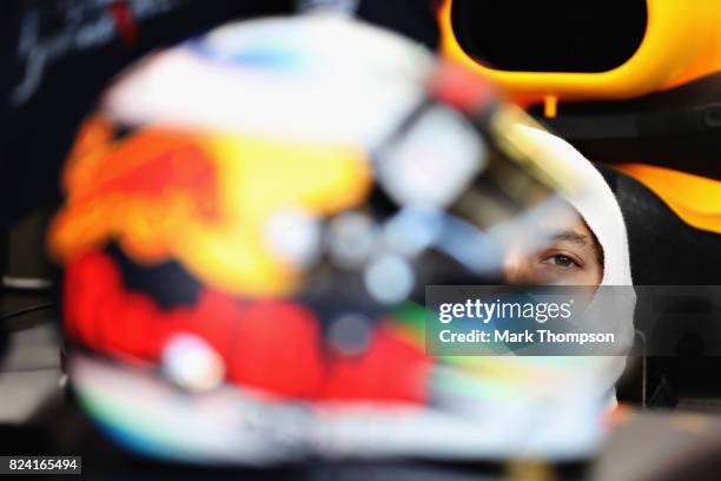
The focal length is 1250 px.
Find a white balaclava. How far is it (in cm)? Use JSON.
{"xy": [608, 241], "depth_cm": 96.1}
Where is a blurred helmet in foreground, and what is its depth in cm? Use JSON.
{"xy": [295, 251], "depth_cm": 85.1}
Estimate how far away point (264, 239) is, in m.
0.852
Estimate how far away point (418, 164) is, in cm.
86.3
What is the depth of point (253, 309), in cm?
85.3
